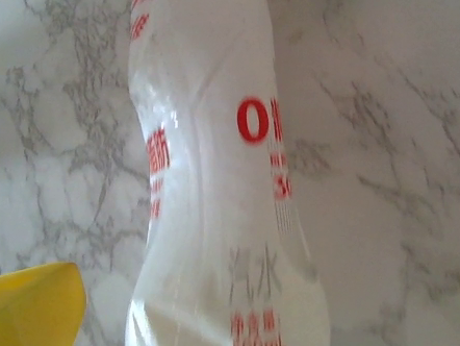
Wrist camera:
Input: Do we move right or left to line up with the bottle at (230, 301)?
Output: left
